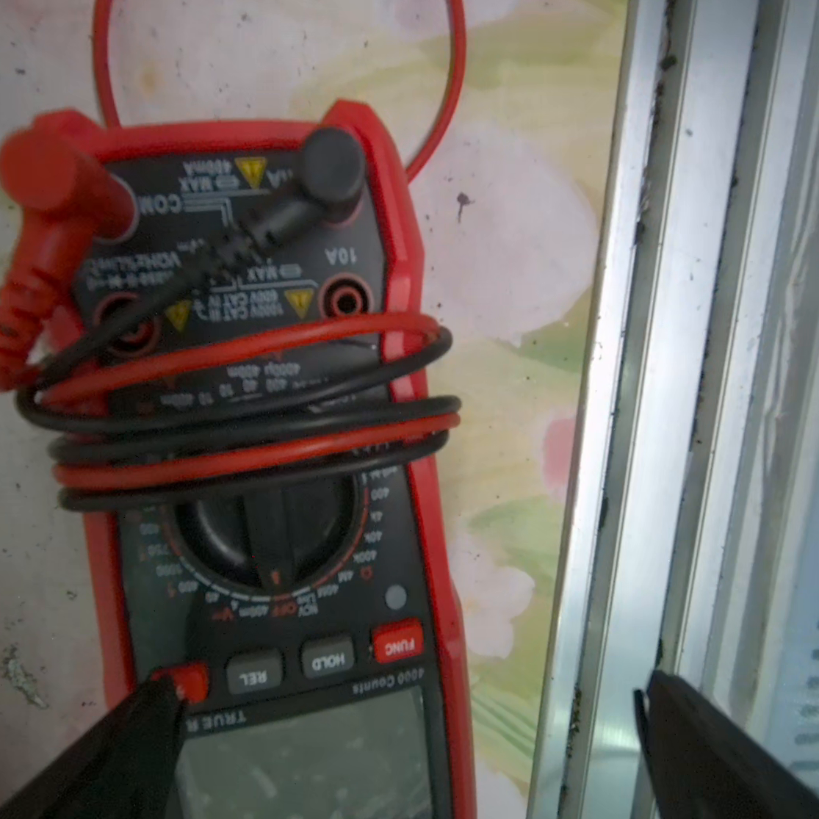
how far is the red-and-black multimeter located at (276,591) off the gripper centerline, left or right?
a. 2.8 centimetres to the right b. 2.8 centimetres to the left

b.

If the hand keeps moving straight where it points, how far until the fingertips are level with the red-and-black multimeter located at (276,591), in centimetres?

1.6 centimetres

